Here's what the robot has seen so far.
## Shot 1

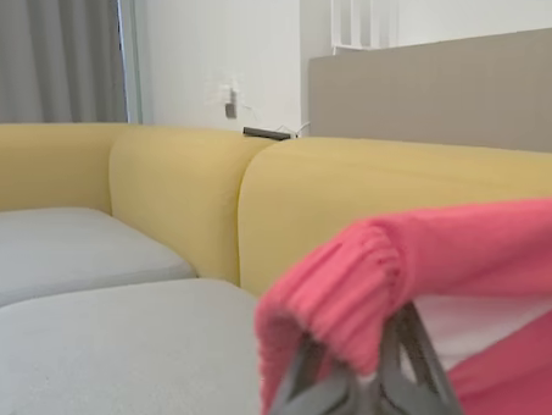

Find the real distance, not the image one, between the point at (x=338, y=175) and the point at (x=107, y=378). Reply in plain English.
The segment joining the point at (x=338, y=175) and the point at (x=107, y=378) has a length of 1.7 feet.
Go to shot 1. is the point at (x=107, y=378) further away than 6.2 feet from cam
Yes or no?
No.
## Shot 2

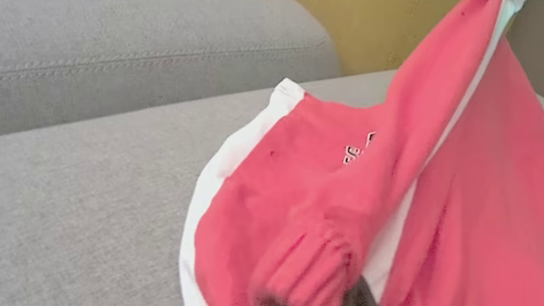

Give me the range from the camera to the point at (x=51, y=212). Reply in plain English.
The depth of the point at (x=51, y=212) is 0.7 feet.
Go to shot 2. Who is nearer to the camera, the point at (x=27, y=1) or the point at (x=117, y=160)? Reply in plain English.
Of the point at (x=27, y=1) and the point at (x=117, y=160), nearest the camera position is the point at (x=117, y=160).
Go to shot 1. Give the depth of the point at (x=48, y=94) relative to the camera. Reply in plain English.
The point at (x=48, y=94) sits 10.4 feet from the camera.
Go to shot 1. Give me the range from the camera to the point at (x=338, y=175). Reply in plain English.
The camera sees the point at (x=338, y=175) at a depth of 3.7 feet.
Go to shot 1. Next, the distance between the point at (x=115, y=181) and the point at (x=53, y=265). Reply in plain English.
The vector from the point at (x=115, y=181) to the point at (x=53, y=265) has a length of 2.9 feet.
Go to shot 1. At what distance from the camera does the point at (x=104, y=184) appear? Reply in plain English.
The depth at the point at (x=104, y=184) is 8.1 feet.
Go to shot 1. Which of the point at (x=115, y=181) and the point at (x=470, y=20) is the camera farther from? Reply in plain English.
Of the point at (x=115, y=181) and the point at (x=470, y=20), the one with the larger depth is the point at (x=115, y=181).
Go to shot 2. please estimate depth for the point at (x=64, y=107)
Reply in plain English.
In camera coordinates, the point at (x=64, y=107) has a depth of 1.4 feet.
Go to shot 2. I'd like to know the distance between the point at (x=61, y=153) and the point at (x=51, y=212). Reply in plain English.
The direct distance between the point at (x=61, y=153) and the point at (x=51, y=212) works out to 0.2 feet.
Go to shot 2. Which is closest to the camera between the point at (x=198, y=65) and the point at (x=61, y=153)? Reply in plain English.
When the point at (x=198, y=65) and the point at (x=61, y=153) are compared by distance to the camera, the closer is the point at (x=61, y=153).
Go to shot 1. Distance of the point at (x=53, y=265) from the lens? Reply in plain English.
The point at (x=53, y=265) sits 5.0 feet from the camera.
